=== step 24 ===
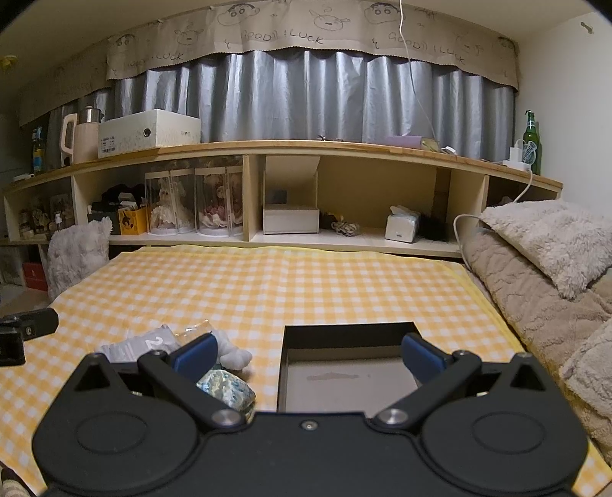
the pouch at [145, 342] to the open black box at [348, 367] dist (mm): 328
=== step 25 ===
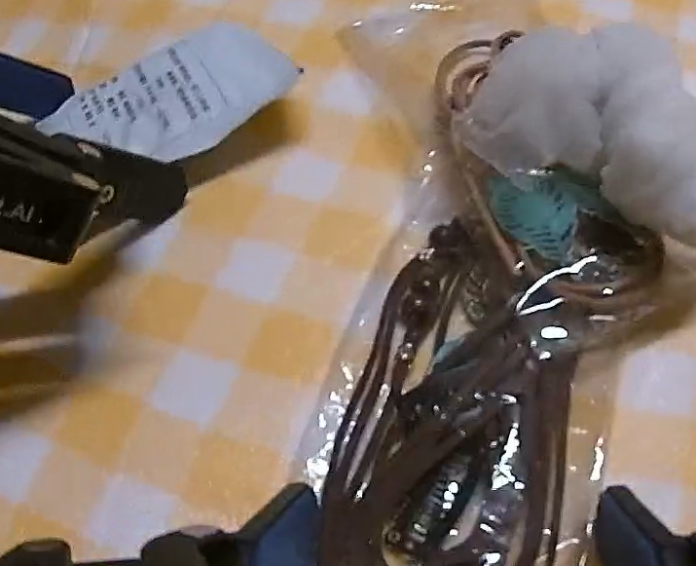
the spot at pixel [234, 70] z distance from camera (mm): 226
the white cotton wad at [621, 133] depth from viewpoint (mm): 160
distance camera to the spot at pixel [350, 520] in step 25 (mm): 155
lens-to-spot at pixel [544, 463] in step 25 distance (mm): 152
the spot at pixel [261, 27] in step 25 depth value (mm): 270
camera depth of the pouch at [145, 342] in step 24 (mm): 391
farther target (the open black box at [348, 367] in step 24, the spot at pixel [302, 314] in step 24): spot at pixel [302, 314] in step 24
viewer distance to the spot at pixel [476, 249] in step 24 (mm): 696
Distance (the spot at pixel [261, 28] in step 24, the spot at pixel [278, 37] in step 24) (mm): 87
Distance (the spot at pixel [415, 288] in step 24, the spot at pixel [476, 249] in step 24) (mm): 242
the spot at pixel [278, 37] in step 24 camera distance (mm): 809
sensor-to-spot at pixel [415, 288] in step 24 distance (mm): 638
